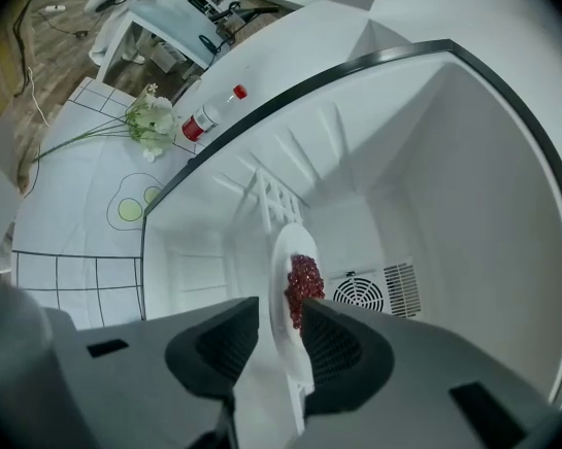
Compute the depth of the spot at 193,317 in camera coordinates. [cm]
6.5 cm

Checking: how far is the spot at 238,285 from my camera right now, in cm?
29.8 cm

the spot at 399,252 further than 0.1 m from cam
yes

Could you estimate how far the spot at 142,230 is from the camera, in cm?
21.6 cm

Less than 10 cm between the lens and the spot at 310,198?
no

